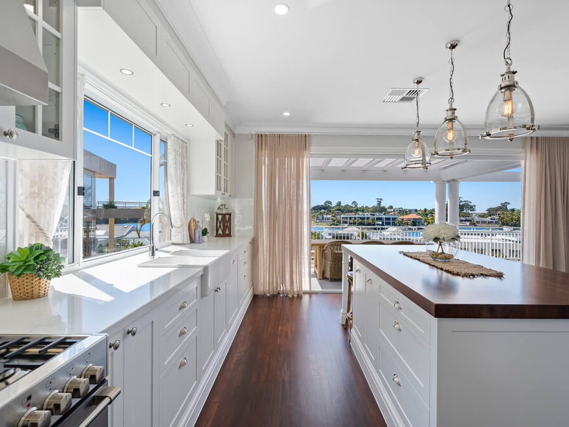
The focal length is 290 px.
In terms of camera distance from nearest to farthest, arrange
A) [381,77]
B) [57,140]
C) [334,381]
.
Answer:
1. [57,140]
2. [334,381]
3. [381,77]

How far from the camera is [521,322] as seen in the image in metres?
1.19

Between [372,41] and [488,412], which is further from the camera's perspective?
[372,41]

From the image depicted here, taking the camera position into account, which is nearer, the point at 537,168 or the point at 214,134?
the point at 214,134

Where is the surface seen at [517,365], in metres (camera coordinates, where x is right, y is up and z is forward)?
(1.00, -0.65, 1.19)

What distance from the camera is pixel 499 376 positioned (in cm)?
120

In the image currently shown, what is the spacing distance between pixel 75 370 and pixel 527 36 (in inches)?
133

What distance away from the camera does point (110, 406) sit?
102 centimetres

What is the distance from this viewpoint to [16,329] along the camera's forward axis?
931mm

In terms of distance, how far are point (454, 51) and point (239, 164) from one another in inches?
125

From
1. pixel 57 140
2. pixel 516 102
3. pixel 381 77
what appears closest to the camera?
pixel 57 140

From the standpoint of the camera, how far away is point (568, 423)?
118 centimetres

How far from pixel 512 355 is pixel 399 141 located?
13.2 ft

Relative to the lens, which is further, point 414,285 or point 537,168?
point 537,168

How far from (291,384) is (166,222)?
204 centimetres

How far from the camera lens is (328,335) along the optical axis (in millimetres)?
3041

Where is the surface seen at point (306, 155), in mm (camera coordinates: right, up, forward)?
(353, 921, 4559)

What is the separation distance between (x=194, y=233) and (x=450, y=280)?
2712 millimetres

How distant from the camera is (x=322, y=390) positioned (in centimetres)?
210

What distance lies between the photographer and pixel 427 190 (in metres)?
10.7

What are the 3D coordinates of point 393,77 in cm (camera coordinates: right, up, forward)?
(114, 141, 294)

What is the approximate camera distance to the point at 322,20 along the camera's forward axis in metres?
2.09

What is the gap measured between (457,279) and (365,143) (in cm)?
340
